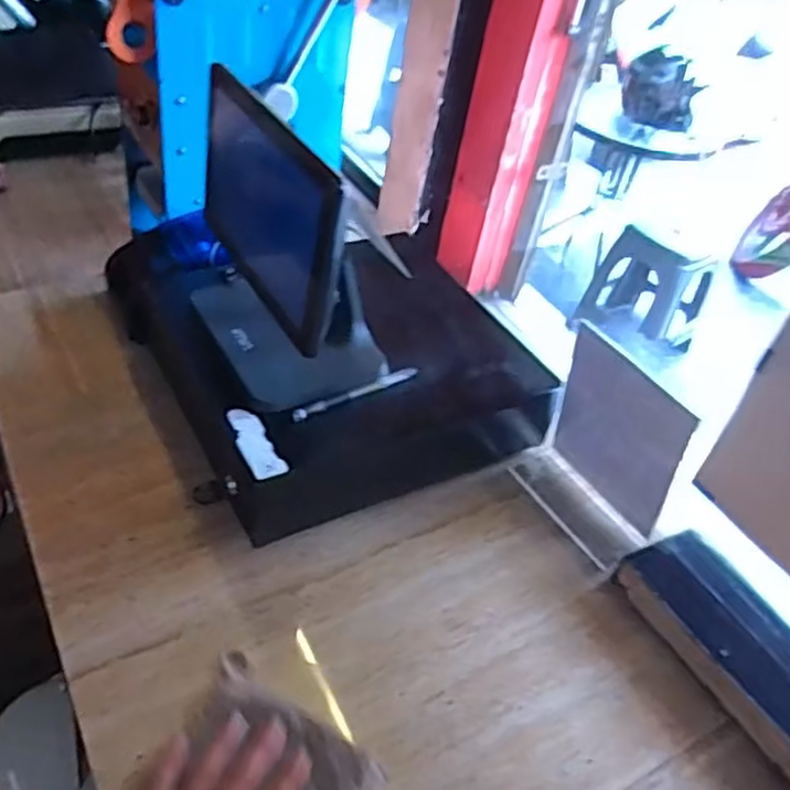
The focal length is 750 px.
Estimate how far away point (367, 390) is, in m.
0.737
